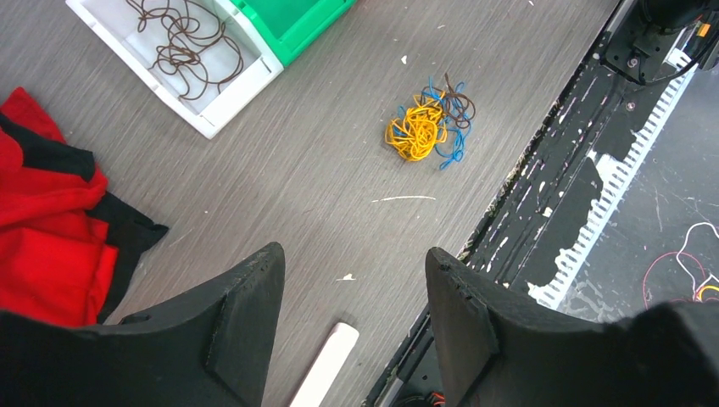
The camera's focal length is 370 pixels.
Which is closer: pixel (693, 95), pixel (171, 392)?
Pixel (171, 392)
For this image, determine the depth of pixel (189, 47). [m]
Roughly 0.439 m
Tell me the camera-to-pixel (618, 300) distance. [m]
Roughly 0.460 m
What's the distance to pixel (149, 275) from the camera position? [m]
Roughly 0.435 m
